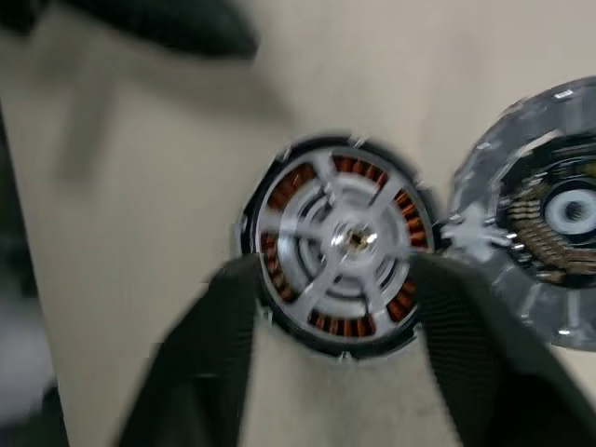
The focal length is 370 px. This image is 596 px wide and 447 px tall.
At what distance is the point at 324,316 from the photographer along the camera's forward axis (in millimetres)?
143

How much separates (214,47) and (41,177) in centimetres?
9.2

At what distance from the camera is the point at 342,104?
198 millimetres

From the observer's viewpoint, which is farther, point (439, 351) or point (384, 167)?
point (384, 167)

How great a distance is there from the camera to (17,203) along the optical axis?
0.14m

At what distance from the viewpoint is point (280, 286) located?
5.62 inches

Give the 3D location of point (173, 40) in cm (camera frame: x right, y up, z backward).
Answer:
(-3.9, 6.0, -11.9)

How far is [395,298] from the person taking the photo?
14.6 cm

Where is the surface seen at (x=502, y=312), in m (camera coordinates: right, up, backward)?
(0.039, -0.016, -0.068)

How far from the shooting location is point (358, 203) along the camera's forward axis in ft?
0.50

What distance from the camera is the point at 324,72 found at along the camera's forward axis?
0.656 ft

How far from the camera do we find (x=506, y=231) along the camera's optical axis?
0.480ft

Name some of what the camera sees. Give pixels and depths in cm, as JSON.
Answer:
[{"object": "motor housing", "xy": [279, 200], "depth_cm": 15.0}, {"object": "spoked rotor", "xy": [345, 239], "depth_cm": 14.9}]

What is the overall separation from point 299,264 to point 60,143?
4.52 inches

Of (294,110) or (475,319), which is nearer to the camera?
(475,319)

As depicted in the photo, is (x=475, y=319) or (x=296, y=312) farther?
(x=296, y=312)

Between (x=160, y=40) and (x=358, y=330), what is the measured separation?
12.4 cm

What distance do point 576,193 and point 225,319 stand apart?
137 millimetres
